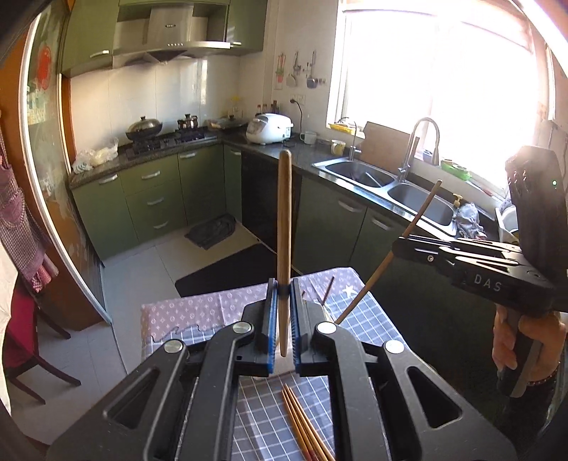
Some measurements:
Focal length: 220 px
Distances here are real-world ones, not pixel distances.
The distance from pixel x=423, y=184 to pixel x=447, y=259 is 1.26 m.
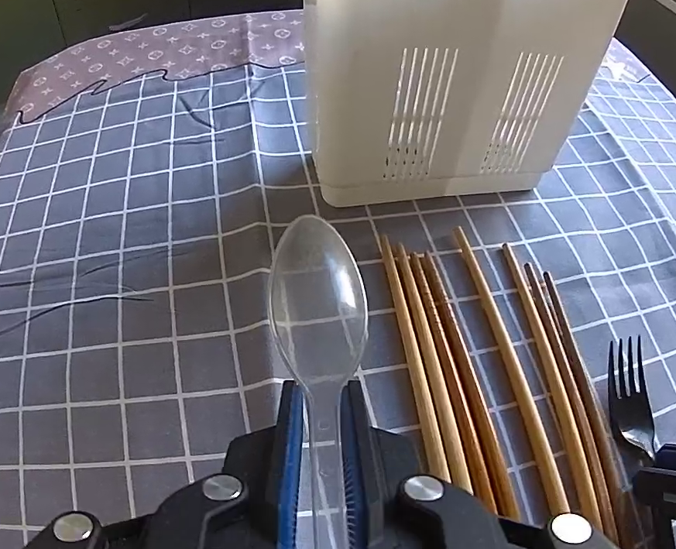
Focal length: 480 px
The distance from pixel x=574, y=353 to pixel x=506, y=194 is 0.10 m.
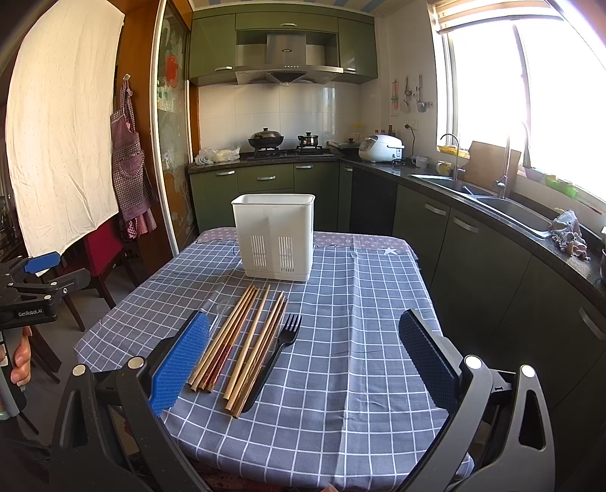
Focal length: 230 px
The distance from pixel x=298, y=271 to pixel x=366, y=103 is 2.34 m.
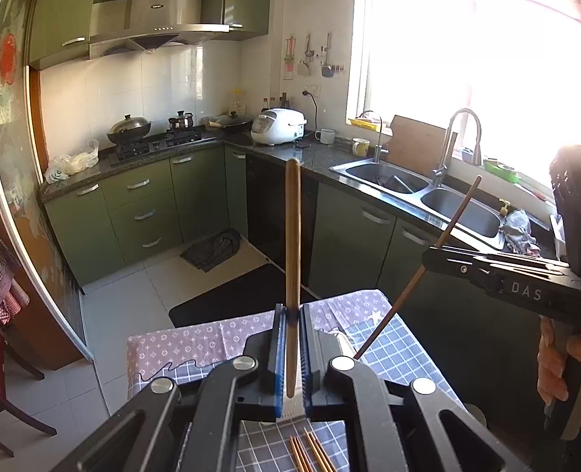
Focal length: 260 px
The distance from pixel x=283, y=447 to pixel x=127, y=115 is 1.87 m.
